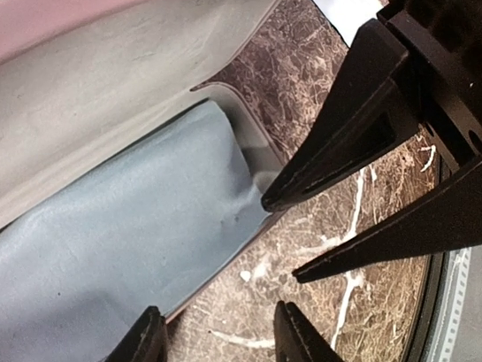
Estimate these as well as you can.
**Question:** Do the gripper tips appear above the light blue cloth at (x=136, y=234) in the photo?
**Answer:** no

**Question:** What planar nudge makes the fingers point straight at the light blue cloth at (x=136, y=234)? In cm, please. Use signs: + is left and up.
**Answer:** (3.2, 1.5)

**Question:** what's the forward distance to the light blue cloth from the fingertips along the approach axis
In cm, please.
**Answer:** 2.5

